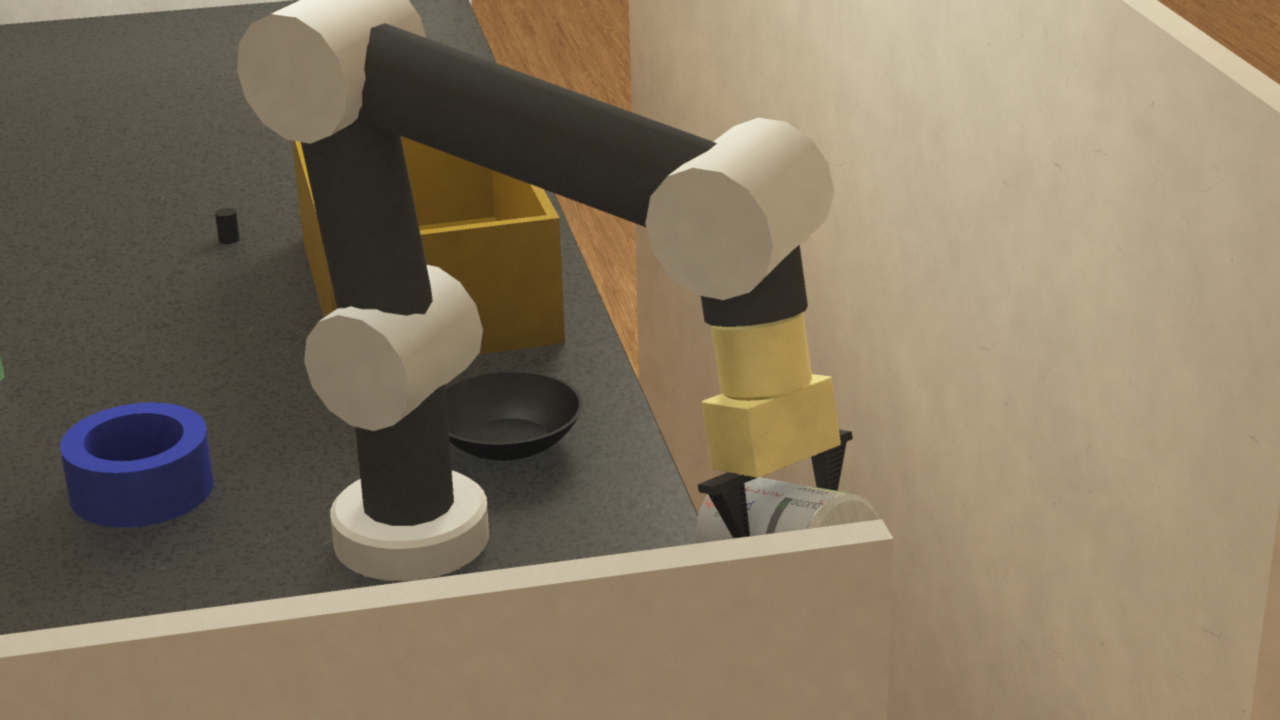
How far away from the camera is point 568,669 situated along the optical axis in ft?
3.561

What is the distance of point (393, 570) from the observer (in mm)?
1480

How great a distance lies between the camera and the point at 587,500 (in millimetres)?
1585

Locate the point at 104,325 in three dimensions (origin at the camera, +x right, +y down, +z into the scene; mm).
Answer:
(-487, -31, 1880)

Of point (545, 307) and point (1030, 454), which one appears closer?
point (1030, 454)

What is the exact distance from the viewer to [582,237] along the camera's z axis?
408.5cm

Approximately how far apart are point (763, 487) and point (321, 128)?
0.373 metres

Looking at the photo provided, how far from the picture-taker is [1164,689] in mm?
1316

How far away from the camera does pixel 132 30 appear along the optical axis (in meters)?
2.653

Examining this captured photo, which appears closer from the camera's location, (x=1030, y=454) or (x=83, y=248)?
(x=1030, y=454)

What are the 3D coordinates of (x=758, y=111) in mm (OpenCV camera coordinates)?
(126, -265, 2202)

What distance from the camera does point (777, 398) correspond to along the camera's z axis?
4.322 ft

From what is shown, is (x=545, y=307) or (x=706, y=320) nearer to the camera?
(x=706, y=320)

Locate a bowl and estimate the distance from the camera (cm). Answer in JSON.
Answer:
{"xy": [510, 413], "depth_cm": 169.8}

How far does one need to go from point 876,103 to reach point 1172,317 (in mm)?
586

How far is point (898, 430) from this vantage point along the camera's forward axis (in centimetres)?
182.8

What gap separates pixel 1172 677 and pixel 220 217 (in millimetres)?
1093

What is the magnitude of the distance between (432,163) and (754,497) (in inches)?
30.93
